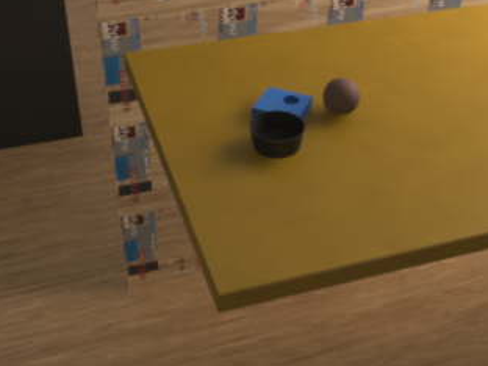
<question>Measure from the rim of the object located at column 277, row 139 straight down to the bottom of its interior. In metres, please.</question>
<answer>roughly 0.031 m</answer>
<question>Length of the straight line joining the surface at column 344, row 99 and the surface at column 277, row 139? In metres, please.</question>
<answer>roughly 0.119 m</answer>
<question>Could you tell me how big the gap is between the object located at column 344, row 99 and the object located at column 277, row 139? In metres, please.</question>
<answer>roughly 0.065 m</answer>
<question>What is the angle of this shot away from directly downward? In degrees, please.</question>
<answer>roughly 52°</answer>
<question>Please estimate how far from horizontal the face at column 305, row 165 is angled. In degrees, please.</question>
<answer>roughly 0°</answer>
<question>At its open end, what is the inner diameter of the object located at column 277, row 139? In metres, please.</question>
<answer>roughly 0.076 m</answer>
